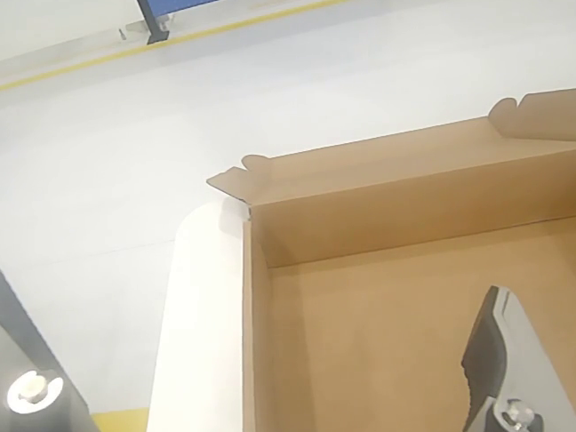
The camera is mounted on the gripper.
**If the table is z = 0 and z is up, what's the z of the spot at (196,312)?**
0.000 meters.

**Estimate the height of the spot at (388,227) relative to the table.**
0.023 meters.

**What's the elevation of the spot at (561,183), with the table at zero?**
0.037 meters.

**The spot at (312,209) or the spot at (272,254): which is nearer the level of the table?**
The spot at (272,254).

